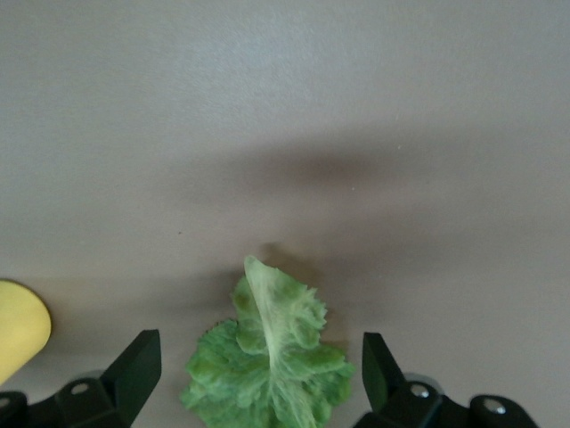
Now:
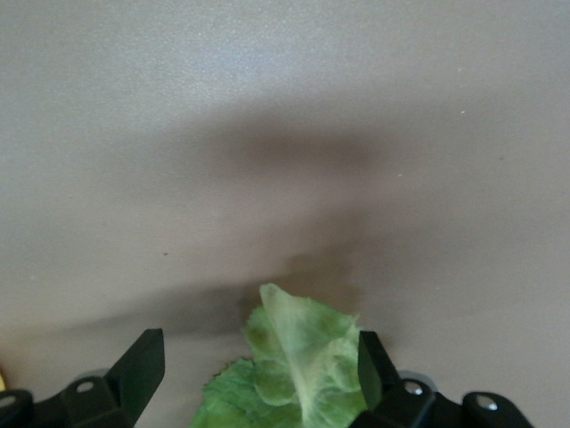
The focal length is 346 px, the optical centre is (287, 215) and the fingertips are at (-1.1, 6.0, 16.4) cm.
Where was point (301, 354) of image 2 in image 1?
[270, 311]
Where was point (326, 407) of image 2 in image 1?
[288, 359]
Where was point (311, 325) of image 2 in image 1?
[278, 289]
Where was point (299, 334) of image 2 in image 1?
[269, 296]
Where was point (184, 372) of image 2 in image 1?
[184, 326]
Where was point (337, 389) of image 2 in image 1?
[298, 345]
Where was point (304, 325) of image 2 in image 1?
[273, 289]
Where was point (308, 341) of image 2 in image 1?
[275, 301]
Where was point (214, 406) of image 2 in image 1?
[205, 354]
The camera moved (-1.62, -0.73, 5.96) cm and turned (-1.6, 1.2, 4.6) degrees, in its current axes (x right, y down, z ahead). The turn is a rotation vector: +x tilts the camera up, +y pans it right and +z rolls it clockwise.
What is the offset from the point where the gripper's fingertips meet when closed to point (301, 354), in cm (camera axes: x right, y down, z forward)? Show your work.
In image 1: (270, 311)
Lens distortion: small
Corrected for the turn = (270, 311) rotated by (1.6, -1.2, -4.6) degrees = (270, 302)
Disparity in y = 302 - 354 = -52 px
Pixels from centre = 302 - 215 = 87 px
Depth = (focal length · move down - pixels from centre · move ahead) / disparity = (346 · (-0.73) - 87 · 5.96) / (-52) = (-252.58 - 518.52) / (-52) = -771.1 / (-52) = 14.8 cm
Right of the camera = (x - centre x) · depth / focal length = (301 - 287) · 14.8 / 346 = 0.6 cm
Down from the camera = (y - centre y) · depth / focal length = (354 - 215) · 14.8 / 346 = 5.9 cm
From the fingertips = (right, down, depth) - fingertips = (0.6, 5.9, 14.8) - (-1.1, 6.0, 16.4) = (1.7, -0.1, -1.6) cm
Between the fingers? yes
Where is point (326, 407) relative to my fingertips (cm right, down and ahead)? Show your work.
In image 1: (288, 359)
Lens distortion: small
Corrected for the turn = (288, 359) rotated by (1.6, -1.2, -4.6) degrees = (292, 348)
Disparity in y = 348 - 407 = -59 px
Pixels from centre = 348 - 215 = 133 px
Depth = (focal length · move down - pixels from centre · move ahead) / disparity = (346 · (-0.73) - 133 · 5.96) / (-59) = (-252.58 - 792.68) / (-59) = -1045.26 / (-59) = 17.7 cm
Right of the camera = (x - centre x) · depth / focal length = (326 - 287) · 17.7 / 346 = 2.0 cm
Down from the camera = (y - centre y) · depth / focal length = (407 - 215) · 17.7 / 346 = 9.8 cm
From the fingertips = (right, down, depth) - fingertips = (2.0, 9.8, 17.7) - (-1.1, 6.0, 16.4) = (3.1, 3.8, 1.3) cm
Between the fingers? no
